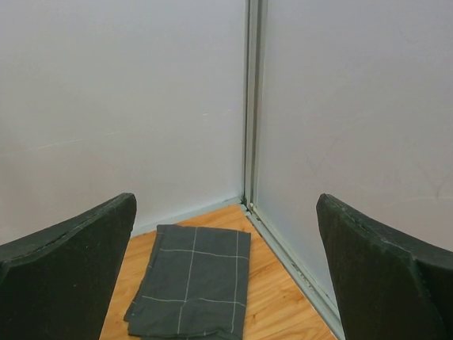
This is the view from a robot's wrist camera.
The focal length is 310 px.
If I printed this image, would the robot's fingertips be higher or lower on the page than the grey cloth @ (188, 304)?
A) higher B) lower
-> A
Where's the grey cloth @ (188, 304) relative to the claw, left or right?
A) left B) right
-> A
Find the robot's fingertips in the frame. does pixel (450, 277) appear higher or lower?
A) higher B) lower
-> B
